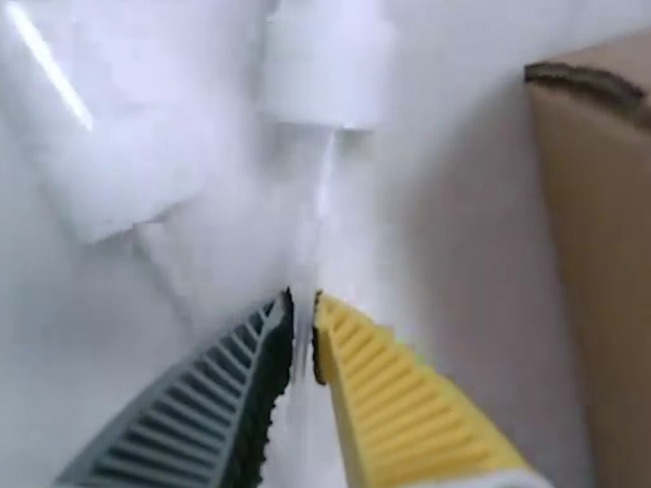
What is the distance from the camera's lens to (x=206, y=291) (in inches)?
4.91

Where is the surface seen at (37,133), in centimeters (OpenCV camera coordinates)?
(-5.4, -2.1, 10.7)

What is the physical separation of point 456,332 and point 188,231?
6.4 cm

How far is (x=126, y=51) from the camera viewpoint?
0.10 metres

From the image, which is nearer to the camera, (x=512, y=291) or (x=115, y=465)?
(x=115, y=465)

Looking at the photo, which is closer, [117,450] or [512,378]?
[117,450]

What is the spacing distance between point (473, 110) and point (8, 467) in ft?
0.43

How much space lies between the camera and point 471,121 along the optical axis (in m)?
0.11

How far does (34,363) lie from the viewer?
4.84 inches

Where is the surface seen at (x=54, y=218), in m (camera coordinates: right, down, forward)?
(-0.052, -0.005, 0.110)

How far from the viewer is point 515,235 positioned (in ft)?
0.40

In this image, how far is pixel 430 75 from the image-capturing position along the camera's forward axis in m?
0.11

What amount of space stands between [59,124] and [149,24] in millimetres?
25

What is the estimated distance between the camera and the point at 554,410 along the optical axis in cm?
14.3

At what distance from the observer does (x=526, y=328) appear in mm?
132

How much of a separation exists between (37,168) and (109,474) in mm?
58

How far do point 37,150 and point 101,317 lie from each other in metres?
0.04

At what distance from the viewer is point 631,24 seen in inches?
4.04

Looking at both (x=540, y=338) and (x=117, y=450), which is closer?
(x=117, y=450)

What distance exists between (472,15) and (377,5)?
0.058ft

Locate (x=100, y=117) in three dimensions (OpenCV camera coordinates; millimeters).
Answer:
(-43, -24, 108)
